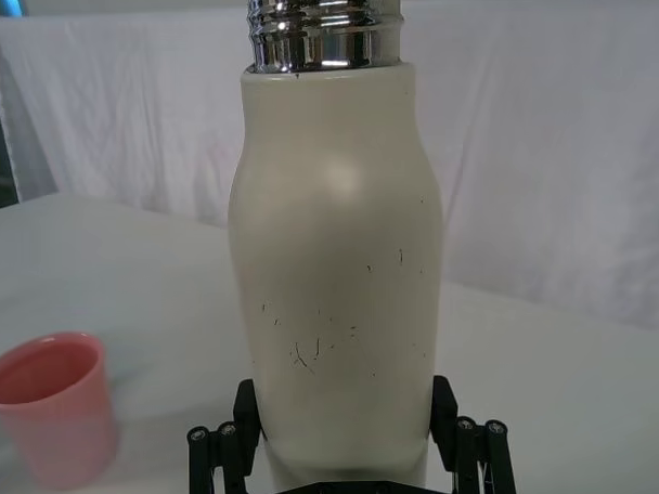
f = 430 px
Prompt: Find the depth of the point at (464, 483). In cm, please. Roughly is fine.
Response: 13 cm.

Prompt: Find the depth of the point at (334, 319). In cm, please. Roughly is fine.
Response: 12 cm.

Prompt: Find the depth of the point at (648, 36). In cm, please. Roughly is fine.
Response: 41 cm.

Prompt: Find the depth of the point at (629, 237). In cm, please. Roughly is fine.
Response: 47 cm.

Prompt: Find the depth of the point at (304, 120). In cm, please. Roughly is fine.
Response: 10 cm.

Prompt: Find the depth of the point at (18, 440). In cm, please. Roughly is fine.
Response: 25 cm.

